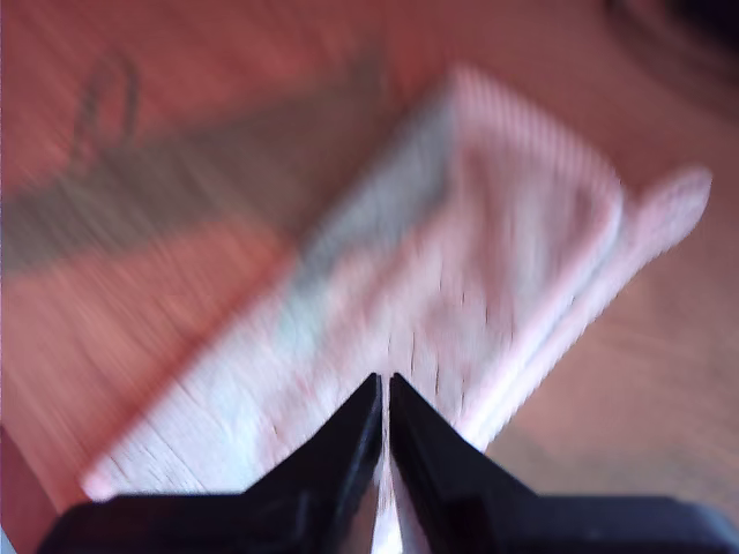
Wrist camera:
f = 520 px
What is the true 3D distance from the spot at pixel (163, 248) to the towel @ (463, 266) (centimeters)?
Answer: 16.6cm
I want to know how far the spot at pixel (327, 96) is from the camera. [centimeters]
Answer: 31.4cm
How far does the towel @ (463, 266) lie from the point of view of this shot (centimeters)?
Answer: 27.5cm
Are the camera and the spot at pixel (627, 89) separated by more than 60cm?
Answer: No
